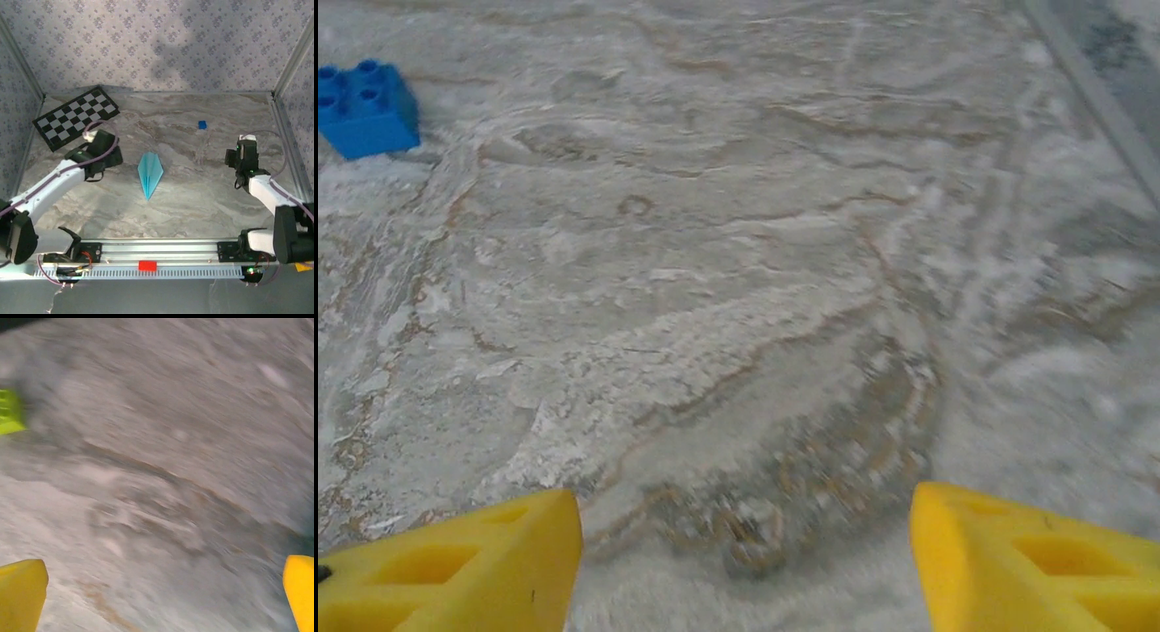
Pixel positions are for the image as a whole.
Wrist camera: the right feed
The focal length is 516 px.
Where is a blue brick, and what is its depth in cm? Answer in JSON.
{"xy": [365, 108], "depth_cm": 21.3}
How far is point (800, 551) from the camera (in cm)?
16.7
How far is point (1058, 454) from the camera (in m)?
0.186
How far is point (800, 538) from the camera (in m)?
0.169
